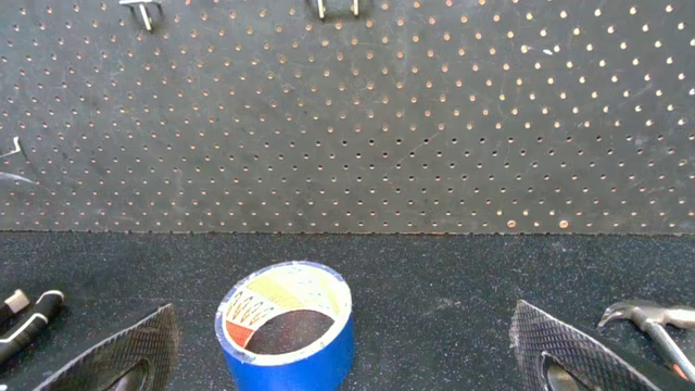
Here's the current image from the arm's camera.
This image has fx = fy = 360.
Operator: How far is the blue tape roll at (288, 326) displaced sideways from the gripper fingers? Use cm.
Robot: Roughly 4.9cm left.
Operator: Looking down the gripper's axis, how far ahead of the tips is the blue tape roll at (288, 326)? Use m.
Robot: That'd be 0.131m.
